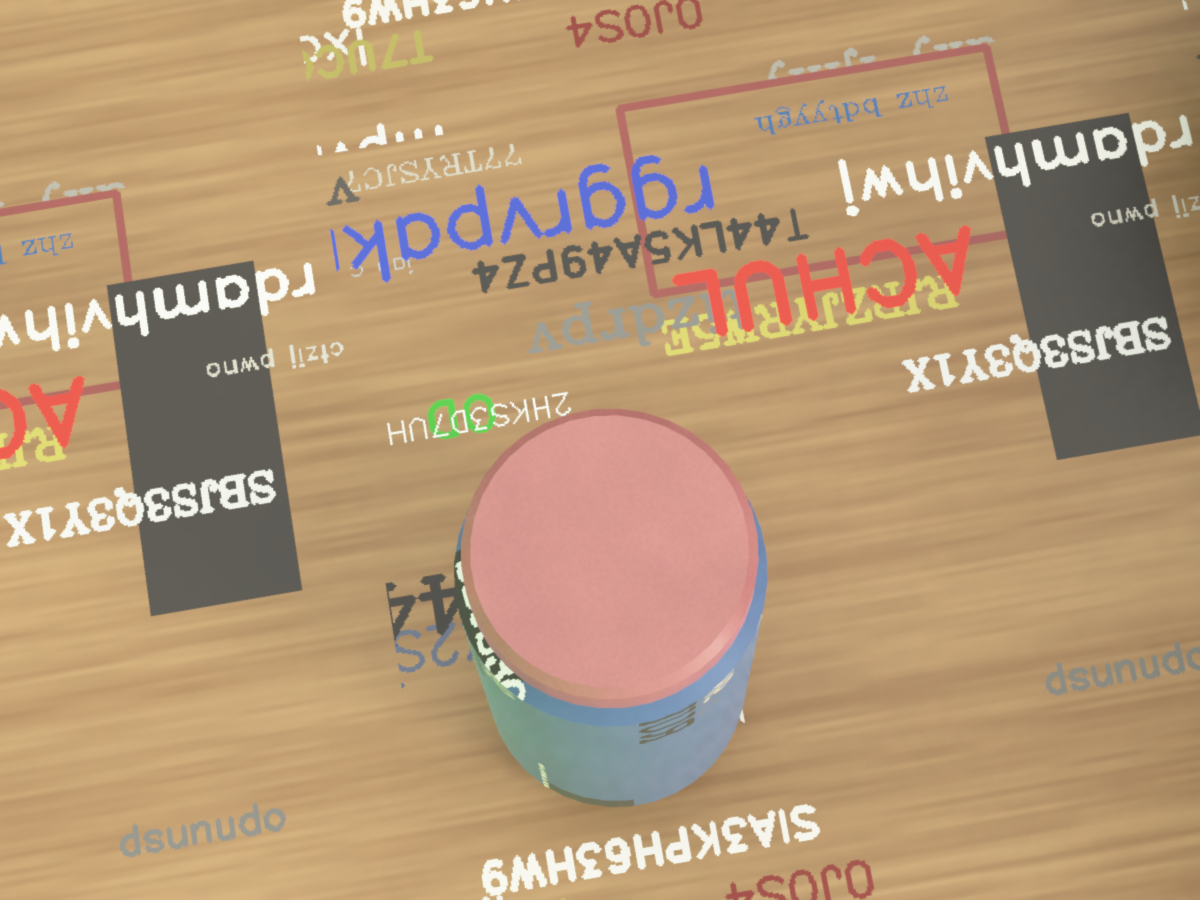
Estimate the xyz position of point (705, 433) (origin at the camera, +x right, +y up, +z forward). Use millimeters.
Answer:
(27, 4, 716)

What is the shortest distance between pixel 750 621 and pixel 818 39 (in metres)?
0.23

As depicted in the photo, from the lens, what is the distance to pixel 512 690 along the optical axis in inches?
22.27

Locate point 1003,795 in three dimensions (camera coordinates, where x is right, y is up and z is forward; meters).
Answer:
(0.101, -0.087, 0.691)

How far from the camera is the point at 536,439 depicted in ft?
1.83

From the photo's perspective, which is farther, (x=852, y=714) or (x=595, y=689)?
(x=852, y=714)

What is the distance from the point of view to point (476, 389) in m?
0.72

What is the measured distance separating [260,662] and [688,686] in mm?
175

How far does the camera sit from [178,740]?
2.289 ft

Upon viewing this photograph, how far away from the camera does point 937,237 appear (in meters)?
0.73

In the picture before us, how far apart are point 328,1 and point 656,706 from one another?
0.27 meters

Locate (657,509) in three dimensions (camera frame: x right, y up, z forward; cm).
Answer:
(1.2, -1.2, 55.5)

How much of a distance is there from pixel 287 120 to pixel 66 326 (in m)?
0.08

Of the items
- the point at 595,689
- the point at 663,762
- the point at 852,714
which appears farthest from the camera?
the point at 852,714

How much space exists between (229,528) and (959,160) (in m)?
0.22

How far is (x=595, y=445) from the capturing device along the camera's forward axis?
1.832 ft

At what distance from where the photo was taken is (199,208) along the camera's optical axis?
0.73 meters

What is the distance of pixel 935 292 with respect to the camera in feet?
2.38

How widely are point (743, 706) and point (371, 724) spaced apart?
0.310 ft

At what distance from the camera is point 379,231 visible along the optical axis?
2.401 ft

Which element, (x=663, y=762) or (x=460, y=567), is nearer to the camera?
(x=460, y=567)

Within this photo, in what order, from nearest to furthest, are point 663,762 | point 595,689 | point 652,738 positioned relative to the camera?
point 595,689 → point 652,738 → point 663,762
